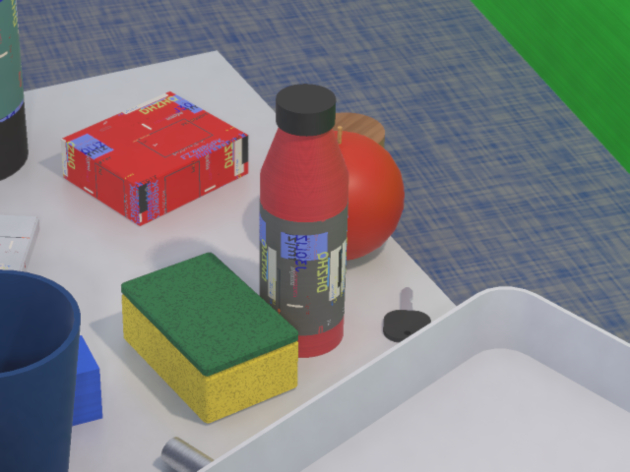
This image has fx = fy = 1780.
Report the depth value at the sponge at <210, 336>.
about 900 millimeters

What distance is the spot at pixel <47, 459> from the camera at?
about 815 millimeters

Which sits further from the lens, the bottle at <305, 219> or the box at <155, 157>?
the box

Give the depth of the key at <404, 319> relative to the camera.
about 973 millimeters

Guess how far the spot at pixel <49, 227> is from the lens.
about 1046 millimeters

